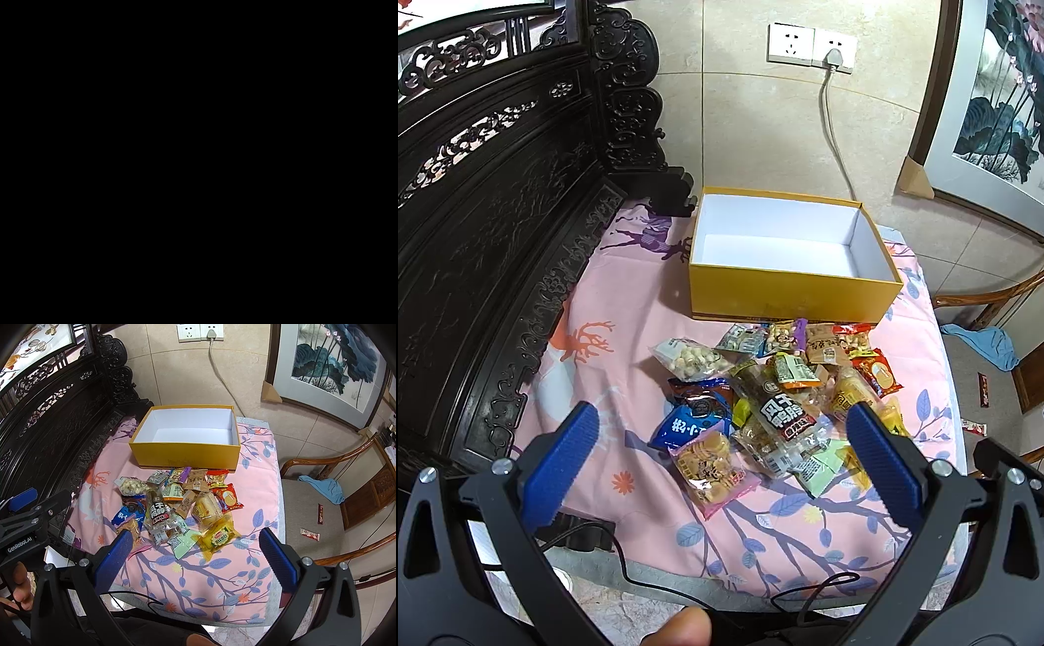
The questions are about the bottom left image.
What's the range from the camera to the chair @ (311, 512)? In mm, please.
623 mm

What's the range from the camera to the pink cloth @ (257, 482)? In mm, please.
456 mm

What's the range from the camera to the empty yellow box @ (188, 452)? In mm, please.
420 mm

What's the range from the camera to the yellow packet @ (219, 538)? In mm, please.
334 mm

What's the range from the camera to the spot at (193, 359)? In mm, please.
453 mm

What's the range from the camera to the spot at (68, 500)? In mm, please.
114 mm

